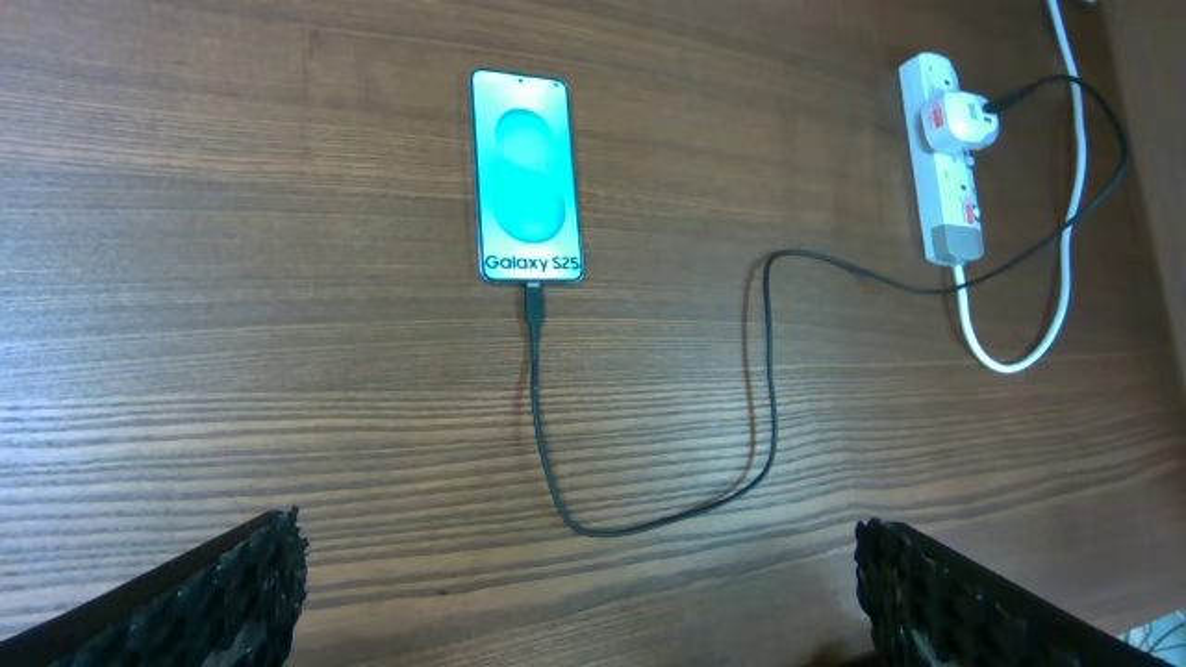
- width of the phone in scene (mm): 67
- the phone depth value (mm): 400
- 3D dist the phone at column 525, row 156 to the socket at column 946, row 184 (mm): 405
- the phone actual length (mm): 143
